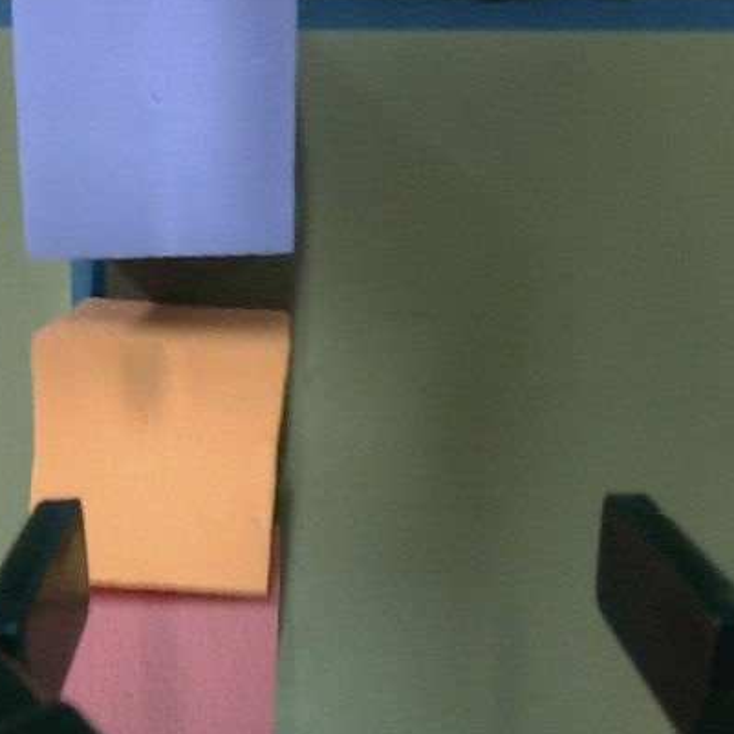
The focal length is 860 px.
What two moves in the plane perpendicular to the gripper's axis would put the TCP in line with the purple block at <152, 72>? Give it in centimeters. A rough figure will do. 4cm to the left / 8cm up
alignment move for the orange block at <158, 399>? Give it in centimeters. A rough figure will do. 4cm to the left / 1cm up
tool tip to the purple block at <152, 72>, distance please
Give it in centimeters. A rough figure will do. Roughly 9cm
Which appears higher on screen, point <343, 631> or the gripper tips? The gripper tips
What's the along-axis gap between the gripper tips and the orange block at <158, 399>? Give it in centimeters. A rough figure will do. Roughly 4cm
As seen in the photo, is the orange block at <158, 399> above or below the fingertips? Above
